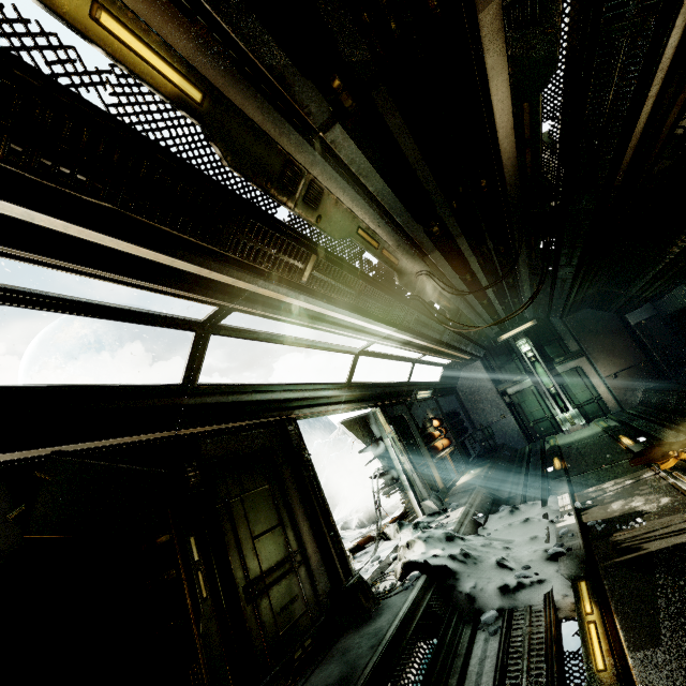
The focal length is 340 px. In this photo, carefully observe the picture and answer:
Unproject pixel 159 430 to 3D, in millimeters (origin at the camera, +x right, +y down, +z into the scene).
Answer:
(-1910, 908, 3564)

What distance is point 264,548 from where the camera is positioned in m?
4.00

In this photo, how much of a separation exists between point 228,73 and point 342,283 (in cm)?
249

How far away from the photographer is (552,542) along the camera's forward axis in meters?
5.08

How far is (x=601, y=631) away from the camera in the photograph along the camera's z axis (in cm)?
305

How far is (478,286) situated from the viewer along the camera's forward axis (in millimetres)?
7750

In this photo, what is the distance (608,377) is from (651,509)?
10.4 m

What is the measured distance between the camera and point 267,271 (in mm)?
3293

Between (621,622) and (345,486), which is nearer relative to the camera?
(621,622)

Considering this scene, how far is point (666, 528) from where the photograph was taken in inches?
168

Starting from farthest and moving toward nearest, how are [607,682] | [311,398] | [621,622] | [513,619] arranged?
1. [311,398]
2. [513,619]
3. [621,622]
4. [607,682]

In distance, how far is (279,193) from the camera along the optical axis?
9.91ft

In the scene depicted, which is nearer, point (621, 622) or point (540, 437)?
point (621, 622)

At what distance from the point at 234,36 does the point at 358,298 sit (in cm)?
309

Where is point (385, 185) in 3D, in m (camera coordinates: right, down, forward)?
(0.51, -1.90, 4.15)

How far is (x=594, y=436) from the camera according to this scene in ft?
35.5

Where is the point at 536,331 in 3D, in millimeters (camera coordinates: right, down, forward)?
(8298, -483, 14711)

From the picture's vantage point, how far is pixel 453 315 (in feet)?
29.8

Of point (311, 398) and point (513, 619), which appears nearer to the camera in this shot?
point (513, 619)

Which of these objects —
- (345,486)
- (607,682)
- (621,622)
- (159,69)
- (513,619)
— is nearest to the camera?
(159,69)

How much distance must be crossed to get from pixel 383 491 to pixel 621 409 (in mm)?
10999

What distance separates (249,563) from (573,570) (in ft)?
12.6

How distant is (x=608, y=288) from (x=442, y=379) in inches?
237
